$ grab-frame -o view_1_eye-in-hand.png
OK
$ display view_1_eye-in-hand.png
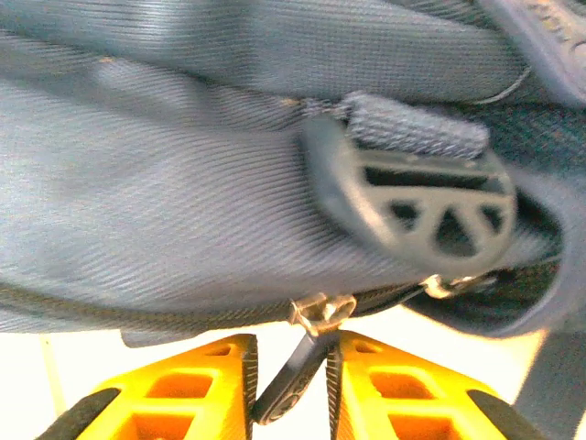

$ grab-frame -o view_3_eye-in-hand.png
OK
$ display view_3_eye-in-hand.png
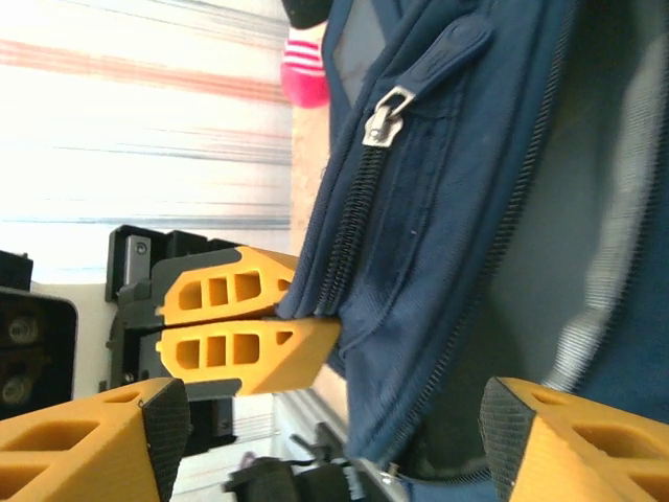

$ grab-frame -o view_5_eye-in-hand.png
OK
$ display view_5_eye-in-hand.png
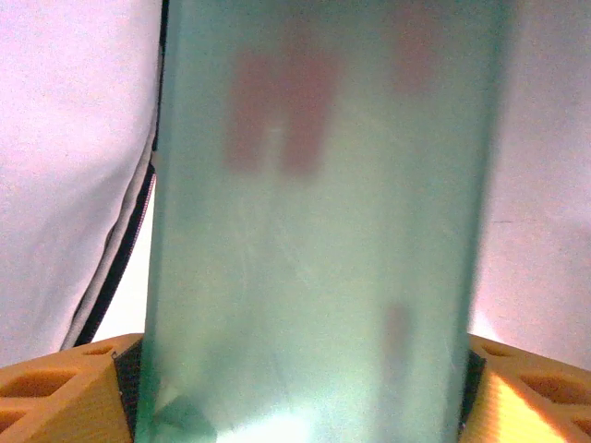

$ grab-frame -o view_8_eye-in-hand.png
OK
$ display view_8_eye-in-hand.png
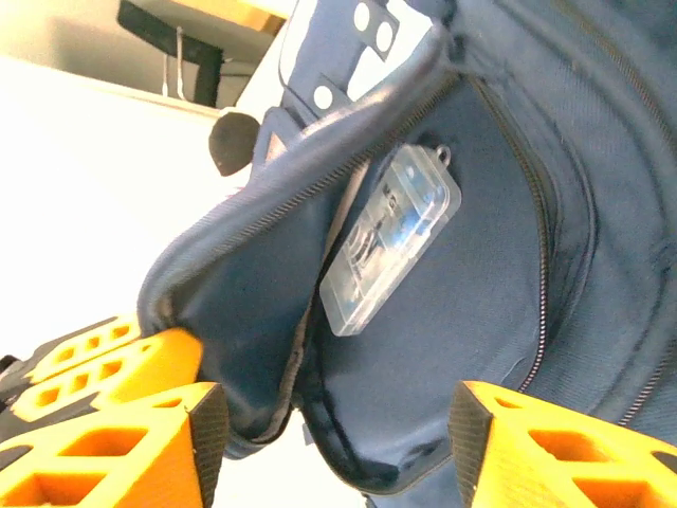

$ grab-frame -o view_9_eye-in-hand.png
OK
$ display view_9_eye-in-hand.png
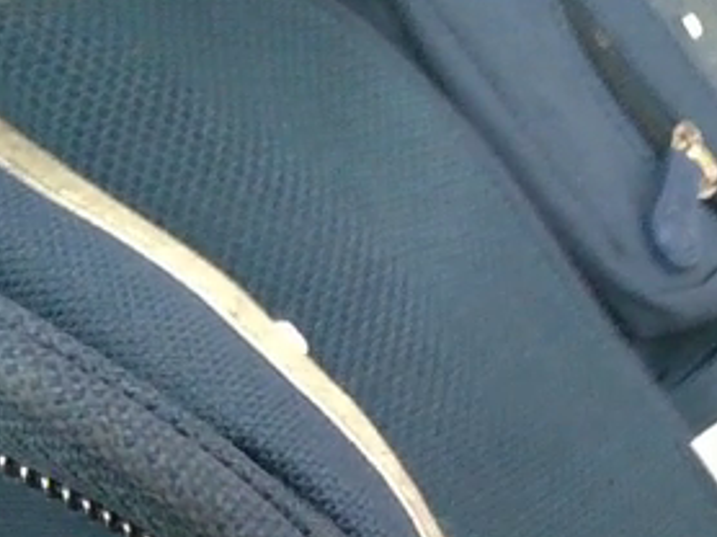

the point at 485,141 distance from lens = 0.183 metres.
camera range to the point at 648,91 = 0.210 metres.
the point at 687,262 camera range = 0.199 metres.
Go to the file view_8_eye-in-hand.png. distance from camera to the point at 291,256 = 0.240 metres.
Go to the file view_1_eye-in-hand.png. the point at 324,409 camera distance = 0.208 metres.
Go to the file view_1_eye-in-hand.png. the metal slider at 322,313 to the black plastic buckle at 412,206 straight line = 0.027 metres.
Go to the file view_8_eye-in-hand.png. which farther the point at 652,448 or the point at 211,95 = The point at 211,95.
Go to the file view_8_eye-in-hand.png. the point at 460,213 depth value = 0.193 metres.
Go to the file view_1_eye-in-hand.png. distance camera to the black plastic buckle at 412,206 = 0.065 metres.
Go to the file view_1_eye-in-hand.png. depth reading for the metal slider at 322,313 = 0.072 metres.
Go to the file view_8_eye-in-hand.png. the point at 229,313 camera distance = 0.199 metres.
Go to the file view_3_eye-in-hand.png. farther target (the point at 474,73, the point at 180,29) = The point at 180,29.
